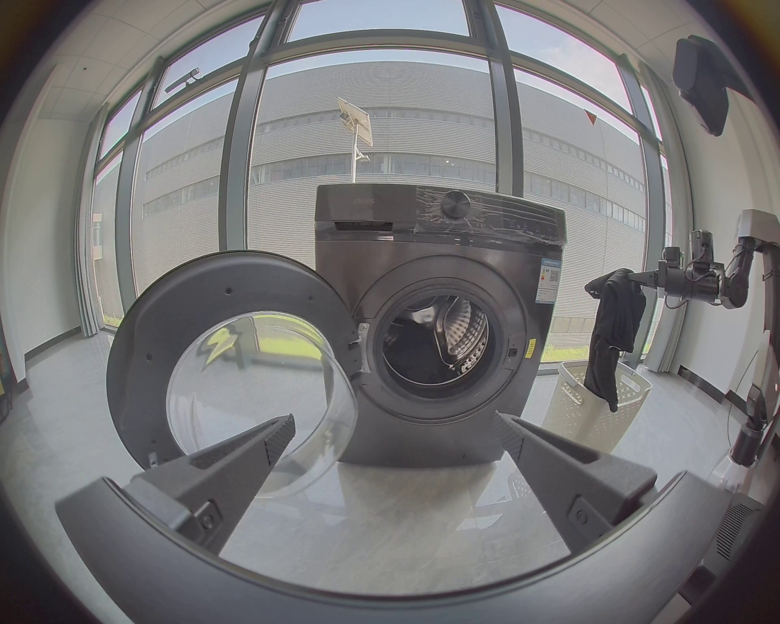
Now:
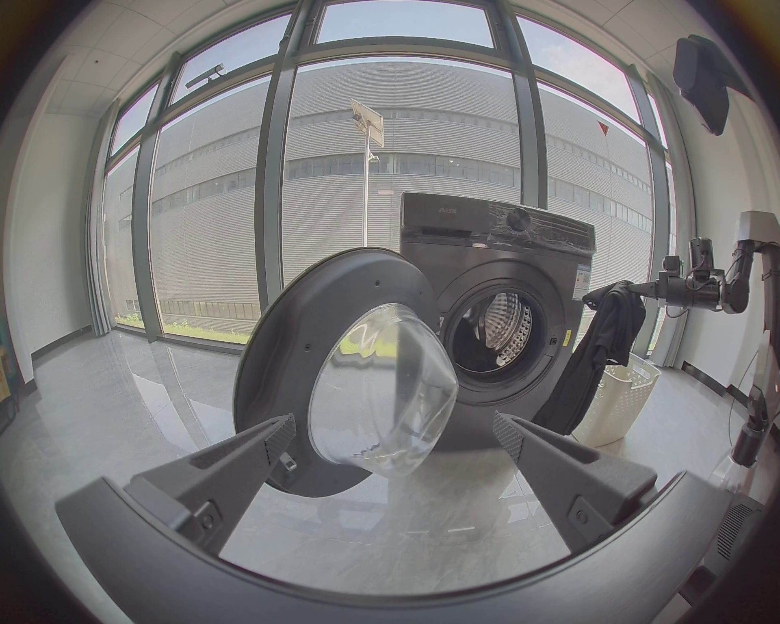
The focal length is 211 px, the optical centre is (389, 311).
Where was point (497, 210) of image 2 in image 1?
[427, 195]
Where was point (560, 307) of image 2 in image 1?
[519, 311]
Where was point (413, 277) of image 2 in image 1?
[293, 281]
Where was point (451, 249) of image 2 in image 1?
[371, 245]
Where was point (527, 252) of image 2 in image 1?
[471, 244]
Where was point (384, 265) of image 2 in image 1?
[240, 270]
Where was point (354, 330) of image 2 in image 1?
[210, 340]
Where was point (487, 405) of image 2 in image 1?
[435, 422]
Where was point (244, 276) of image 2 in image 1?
hidden
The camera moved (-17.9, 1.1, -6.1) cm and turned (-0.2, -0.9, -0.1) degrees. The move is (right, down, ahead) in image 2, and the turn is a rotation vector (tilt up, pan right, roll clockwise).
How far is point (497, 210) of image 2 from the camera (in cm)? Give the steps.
Match in image 1: (427, 195)
Lens distortion: too large to triangulate
Depth ≈ 45.4 cm
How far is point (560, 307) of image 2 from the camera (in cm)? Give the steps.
Match in image 1: (519, 311)
Lens distortion: too large to triangulate
Depth ≈ 51.4 cm
